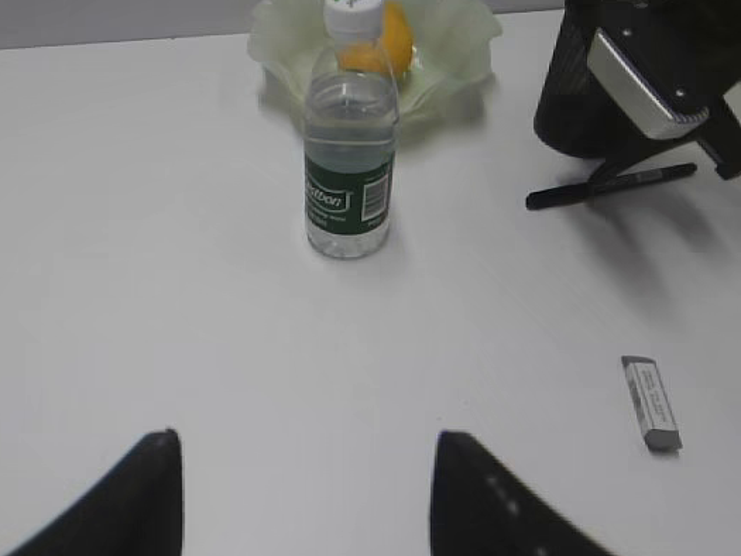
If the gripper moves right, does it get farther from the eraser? Nope
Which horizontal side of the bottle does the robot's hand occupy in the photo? Left
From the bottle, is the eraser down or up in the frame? Down
